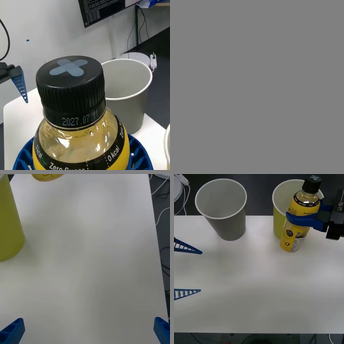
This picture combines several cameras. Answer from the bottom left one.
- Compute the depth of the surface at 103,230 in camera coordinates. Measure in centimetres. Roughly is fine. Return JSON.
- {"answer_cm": 61}
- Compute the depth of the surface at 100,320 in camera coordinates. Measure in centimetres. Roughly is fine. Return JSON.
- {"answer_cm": 43}
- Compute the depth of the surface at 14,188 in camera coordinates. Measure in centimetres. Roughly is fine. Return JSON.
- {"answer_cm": 78}
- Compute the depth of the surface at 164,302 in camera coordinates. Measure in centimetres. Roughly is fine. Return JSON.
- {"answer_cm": 44}
